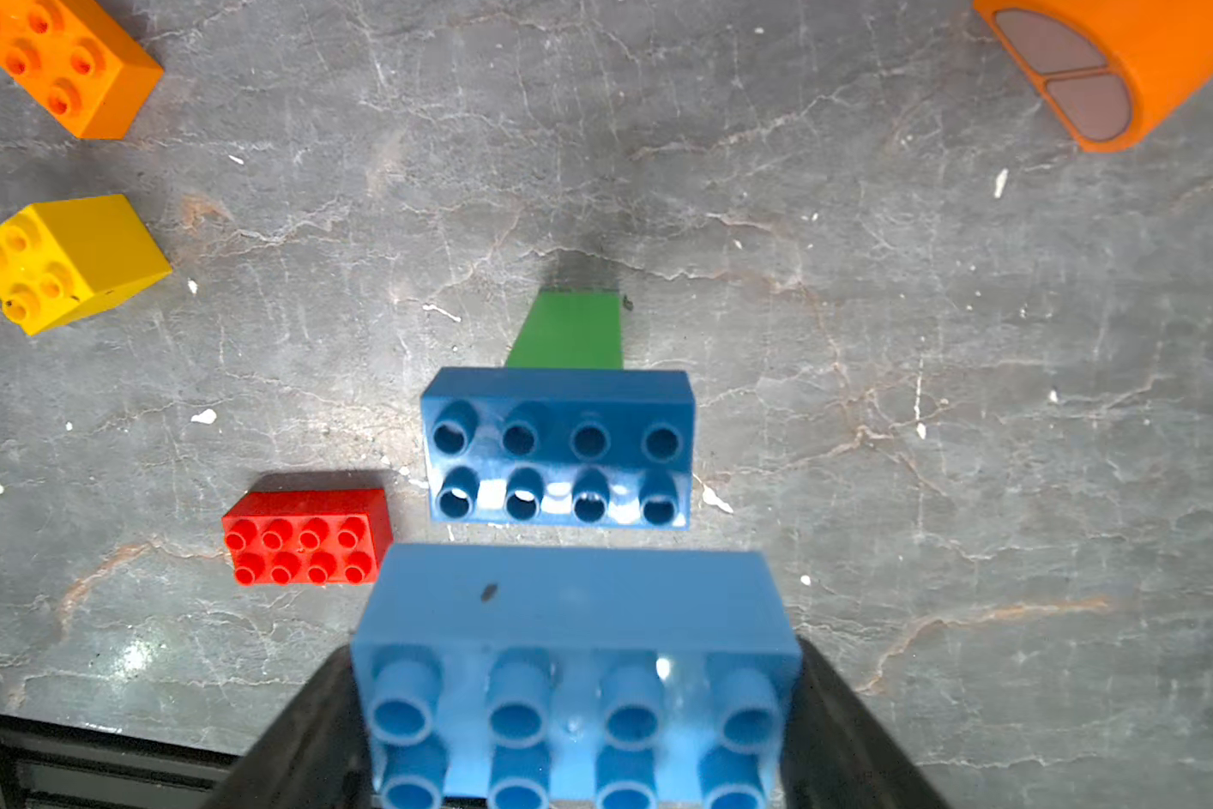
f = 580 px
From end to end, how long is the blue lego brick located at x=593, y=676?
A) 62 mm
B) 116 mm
A
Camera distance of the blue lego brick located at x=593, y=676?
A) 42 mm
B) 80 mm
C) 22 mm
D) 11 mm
B
